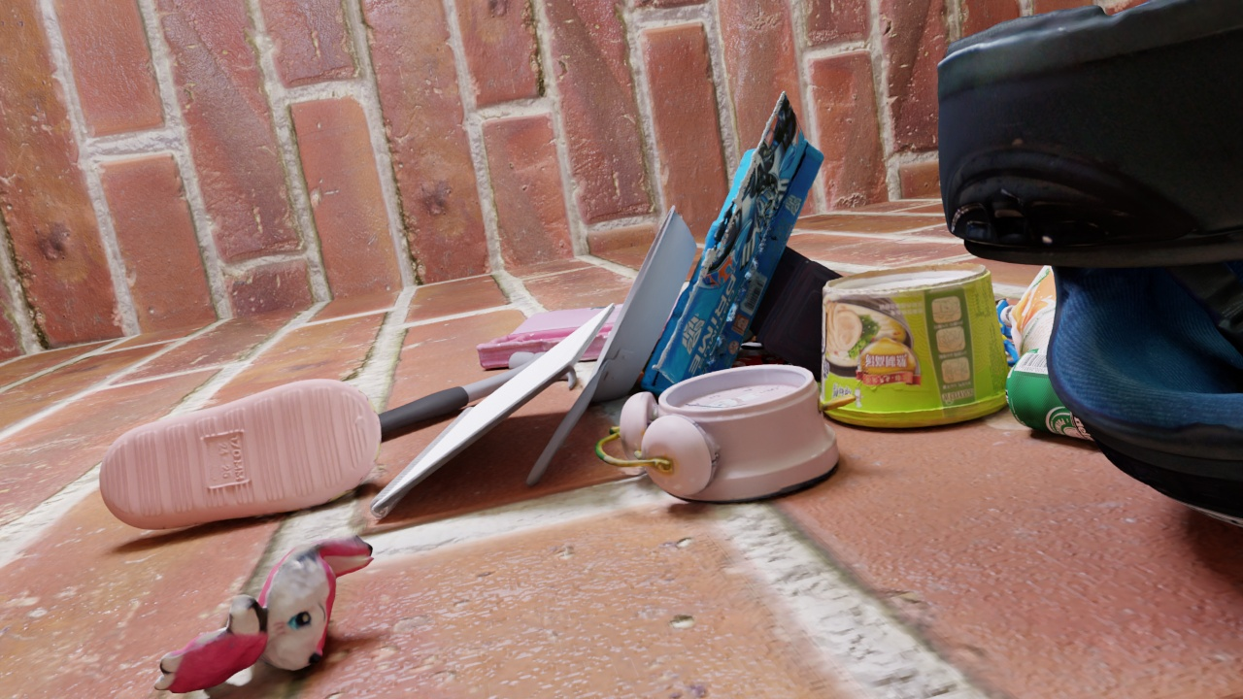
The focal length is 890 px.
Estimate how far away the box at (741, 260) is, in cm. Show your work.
Opposite edges: (788, 99), (651, 393)
Physical span ≈ 27.0 cm
Span in the image = √((788 - 651)² + (393 - 99)²) = 324 px
Distance from the camera = focal length × physical span / span in the image = 890 × 27.0 / 324 = 74.2 cm
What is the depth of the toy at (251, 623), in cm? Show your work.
Opposite edges: (172, 693), (361, 538)
Physical span ≈ 11.5 cm
Span in the image = √((361 - 172)² + (693 - 538)²) = 244 px
Distance from the camera = focal length × physical span / span in the image = 890 × 11.5 / 244 = 41.9 cm
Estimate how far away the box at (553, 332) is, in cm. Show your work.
Opposite edges: (478, 345), (610, 332)
Physical span ≈ 16.5 cm
Span in the image = √((610 - 478)² + (345 - 332)²) = 133 px
Distance from the camera = focal length × physical span / span in the image = 890 × 16.5 / 133 = 110.4 cm
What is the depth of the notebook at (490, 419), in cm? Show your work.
Opposite edges: (370, 503), (592, 340)
Physical span ≈ 21.7 cm
Span in the image = √((592 - 370)² + (503 - 340)²) = 275 px
Distance from the camera = focal length × physical span / span in the image = 890 × 21.7 / 275 = 70.2 cm
